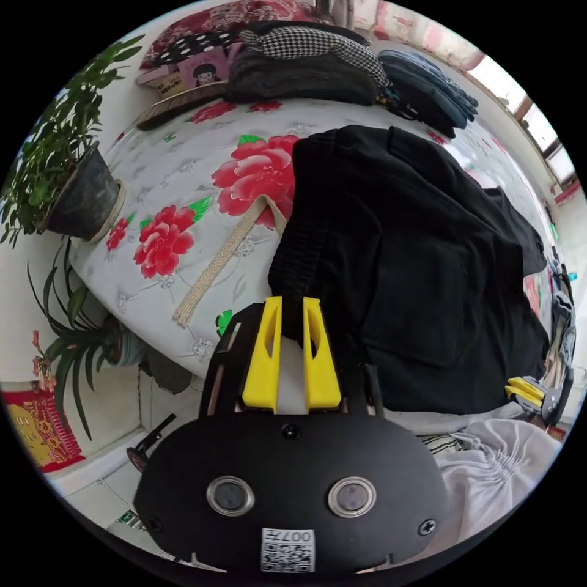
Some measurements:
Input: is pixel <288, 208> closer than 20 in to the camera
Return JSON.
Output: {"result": true}
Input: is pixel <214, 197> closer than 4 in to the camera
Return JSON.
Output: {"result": false}
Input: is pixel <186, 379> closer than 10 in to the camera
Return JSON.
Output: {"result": false}
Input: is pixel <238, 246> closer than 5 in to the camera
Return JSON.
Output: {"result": false}
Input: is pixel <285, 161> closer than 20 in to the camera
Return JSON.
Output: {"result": true}
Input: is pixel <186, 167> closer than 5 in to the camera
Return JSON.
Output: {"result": false}
